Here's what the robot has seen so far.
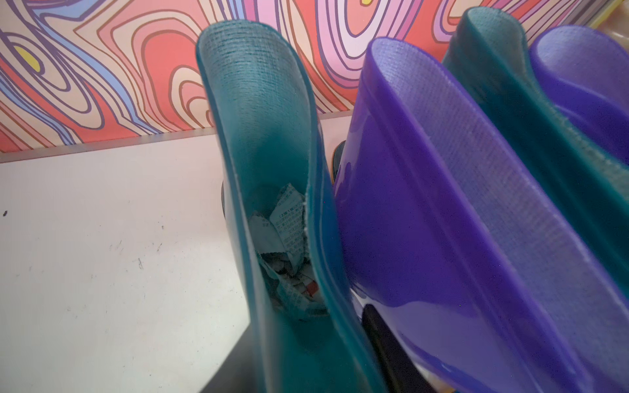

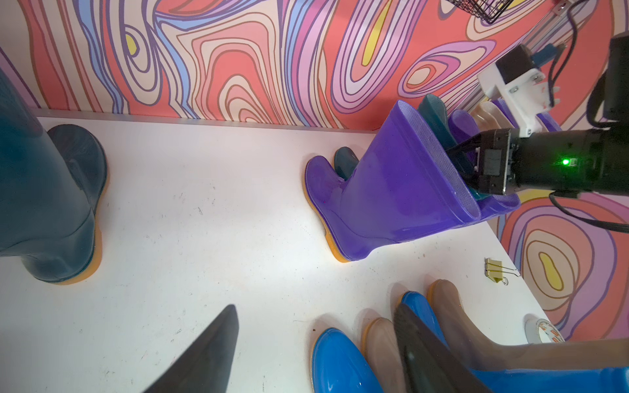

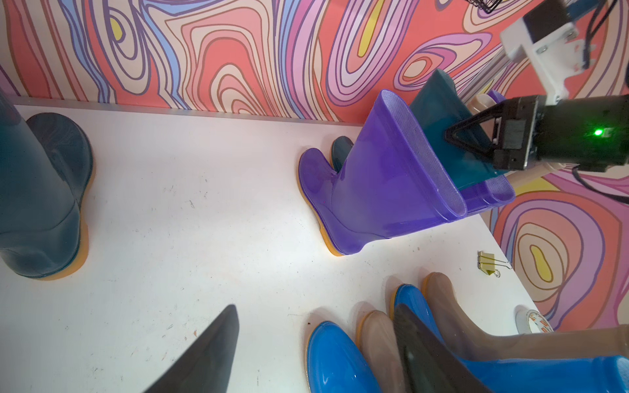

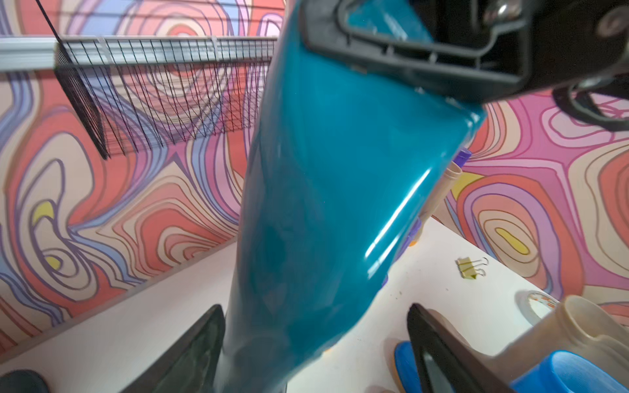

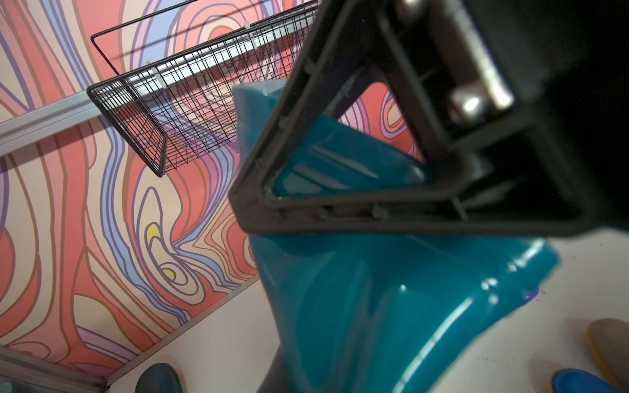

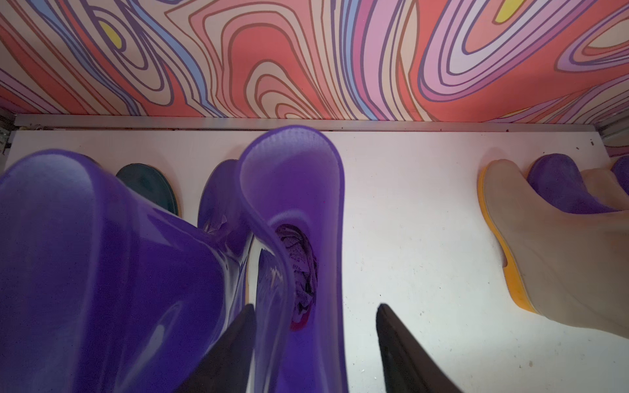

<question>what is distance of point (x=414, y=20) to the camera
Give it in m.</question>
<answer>0.275 m</answer>
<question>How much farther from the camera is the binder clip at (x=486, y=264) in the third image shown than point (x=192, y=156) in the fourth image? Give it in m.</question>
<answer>0.103 m</answer>
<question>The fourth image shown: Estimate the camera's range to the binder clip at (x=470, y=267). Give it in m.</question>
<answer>0.613 m</answer>
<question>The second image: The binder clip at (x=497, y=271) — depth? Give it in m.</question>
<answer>0.584 m</answer>
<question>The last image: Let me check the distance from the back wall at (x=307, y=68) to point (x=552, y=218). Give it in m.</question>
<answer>0.409 m</answer>
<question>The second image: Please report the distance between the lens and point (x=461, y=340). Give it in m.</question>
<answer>0.400 m</answer>
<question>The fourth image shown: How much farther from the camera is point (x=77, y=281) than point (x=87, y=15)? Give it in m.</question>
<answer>0.143 m</answer>
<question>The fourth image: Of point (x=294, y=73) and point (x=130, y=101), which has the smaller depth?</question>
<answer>Point (x=294, y=73)</answer>
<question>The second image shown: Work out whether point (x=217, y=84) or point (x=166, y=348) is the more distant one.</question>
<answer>Point (x=217, y=84)</answer>
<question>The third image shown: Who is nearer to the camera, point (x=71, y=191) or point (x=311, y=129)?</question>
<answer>Point (x=71, y=191)</answer>
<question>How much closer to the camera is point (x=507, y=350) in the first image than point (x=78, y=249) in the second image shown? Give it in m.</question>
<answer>0.202 m</answer>
